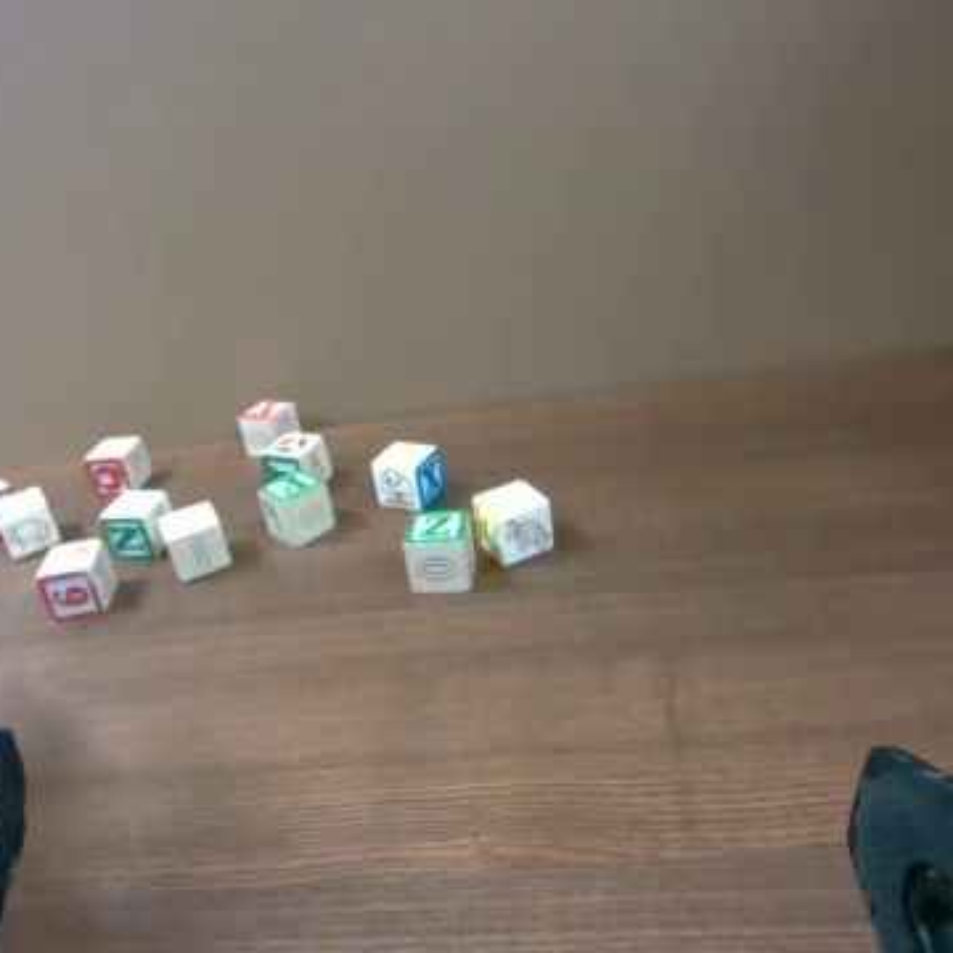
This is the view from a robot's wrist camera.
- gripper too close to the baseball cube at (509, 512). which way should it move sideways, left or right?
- Left.
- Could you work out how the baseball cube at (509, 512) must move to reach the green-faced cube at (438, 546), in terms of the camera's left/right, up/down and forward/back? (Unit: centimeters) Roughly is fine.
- Left by 4 cm, then down by 2 cm, then back by 1 cm.
